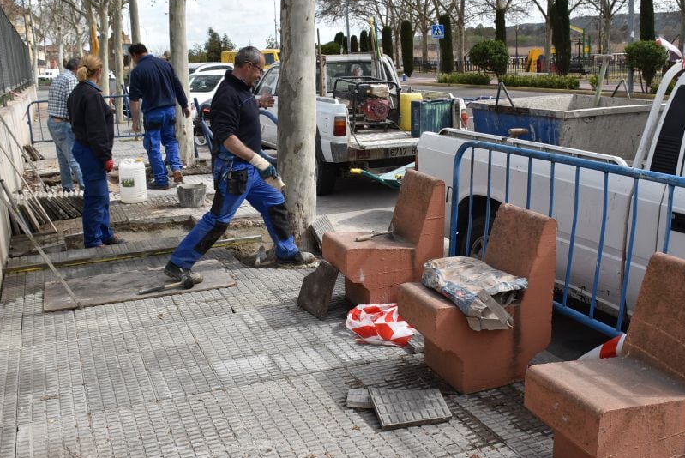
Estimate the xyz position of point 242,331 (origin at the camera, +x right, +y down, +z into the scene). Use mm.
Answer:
(-688, 700, 4987)

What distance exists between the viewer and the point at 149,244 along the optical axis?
6928mm

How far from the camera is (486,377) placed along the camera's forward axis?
4054mm

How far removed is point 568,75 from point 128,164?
3299cm

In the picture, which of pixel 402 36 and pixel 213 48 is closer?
pixel 402 36

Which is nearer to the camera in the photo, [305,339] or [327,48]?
[305,339]

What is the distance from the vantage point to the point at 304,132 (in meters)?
6.58

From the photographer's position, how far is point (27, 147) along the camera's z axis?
1471 centimetres

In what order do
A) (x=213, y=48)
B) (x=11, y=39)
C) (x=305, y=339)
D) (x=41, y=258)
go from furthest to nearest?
(x=213, y=48) > (x=11, y=39) > (x=41, y=258) > (x=305, y=339)

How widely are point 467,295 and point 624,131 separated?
301cm

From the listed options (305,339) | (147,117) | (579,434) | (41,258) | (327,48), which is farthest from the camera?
(327,48)

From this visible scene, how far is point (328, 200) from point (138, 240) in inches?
132

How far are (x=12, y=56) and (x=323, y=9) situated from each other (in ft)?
150

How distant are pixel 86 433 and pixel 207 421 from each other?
23.9 inches

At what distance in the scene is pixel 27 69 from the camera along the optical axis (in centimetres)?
2691

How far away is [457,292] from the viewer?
385cm

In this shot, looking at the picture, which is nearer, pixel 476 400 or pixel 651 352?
pixel 651 352

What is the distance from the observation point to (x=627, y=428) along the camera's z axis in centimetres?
278

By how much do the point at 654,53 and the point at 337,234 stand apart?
22021 mm

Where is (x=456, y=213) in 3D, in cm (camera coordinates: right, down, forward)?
(81, -11, 518)

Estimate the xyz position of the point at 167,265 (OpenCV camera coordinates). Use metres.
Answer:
(-1.41, 0.29, 5.85)

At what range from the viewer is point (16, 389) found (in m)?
4.19

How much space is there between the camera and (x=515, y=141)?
5063 millimetres
